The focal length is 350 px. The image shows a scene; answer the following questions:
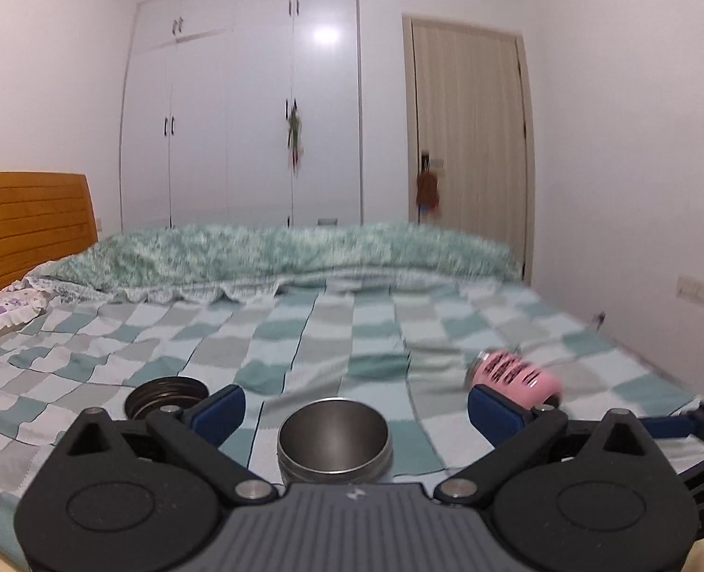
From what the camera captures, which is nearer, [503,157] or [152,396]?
[152,396]

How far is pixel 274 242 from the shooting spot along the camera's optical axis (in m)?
1.09

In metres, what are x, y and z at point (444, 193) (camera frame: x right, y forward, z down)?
(0.589, 2.137, -0.594)

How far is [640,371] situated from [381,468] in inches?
18.89

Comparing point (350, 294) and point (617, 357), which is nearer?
point (617, 357)

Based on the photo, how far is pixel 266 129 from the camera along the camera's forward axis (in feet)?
6.53

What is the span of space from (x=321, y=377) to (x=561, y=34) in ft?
7.95

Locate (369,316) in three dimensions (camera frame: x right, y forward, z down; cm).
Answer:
(3.9, 78.4, 6.7)

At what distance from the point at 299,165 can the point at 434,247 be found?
1.31m

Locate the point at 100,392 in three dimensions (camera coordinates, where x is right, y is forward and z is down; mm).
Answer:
(-398, 430, 164)

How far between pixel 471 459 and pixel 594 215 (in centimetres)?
186.4

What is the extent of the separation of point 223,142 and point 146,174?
0.60m

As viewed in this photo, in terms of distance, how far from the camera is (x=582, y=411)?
1.170ft

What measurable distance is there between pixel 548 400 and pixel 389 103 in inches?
82.54

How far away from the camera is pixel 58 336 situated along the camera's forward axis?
2.043 ft

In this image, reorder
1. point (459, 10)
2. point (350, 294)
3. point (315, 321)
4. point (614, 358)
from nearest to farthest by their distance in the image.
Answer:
point (614, 358)
point (315, 321)
point (350, 294)
point (459, 10)

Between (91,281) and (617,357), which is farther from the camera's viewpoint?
(91,281)

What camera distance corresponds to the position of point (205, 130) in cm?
196.4

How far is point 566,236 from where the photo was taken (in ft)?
6.18

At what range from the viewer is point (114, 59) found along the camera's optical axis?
63.46 inches

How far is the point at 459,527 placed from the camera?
47 mm

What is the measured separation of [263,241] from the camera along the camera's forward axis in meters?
1.11

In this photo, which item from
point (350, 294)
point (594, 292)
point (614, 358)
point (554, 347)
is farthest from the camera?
point (594, 292)
